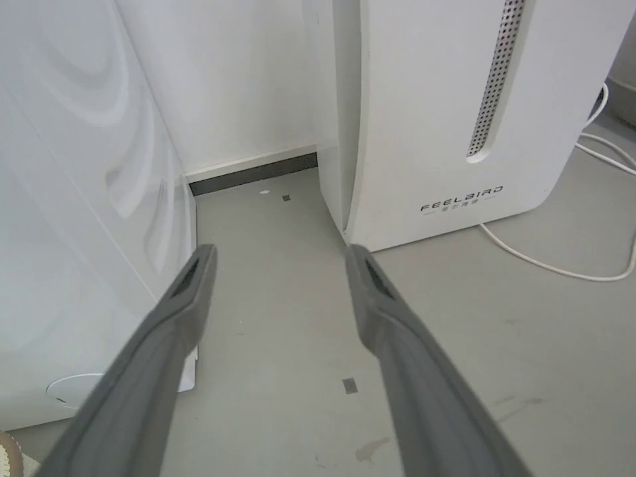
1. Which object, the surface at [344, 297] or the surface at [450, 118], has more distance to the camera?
The surface at [344, 297] is farther.
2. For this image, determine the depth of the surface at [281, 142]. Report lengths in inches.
30.8 inches.
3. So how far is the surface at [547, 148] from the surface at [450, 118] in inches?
Looks like 8.1 inches.
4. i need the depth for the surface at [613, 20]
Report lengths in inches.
The depth is 16.1 inches.
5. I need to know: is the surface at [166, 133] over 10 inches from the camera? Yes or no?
Yes.
